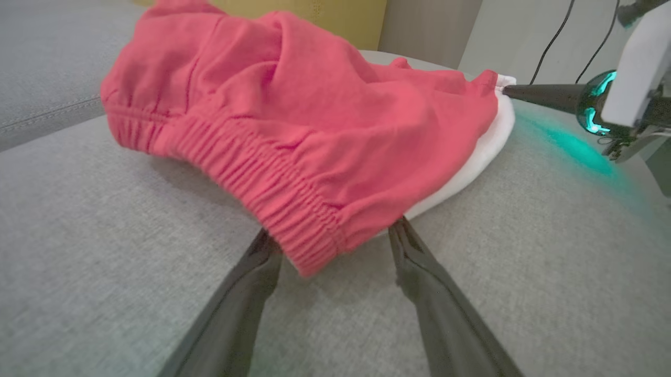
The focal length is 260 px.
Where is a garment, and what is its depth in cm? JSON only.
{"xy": [293, 130], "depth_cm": 9.4}
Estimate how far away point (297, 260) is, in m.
0.086
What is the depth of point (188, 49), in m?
0.104
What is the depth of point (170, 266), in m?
0.100
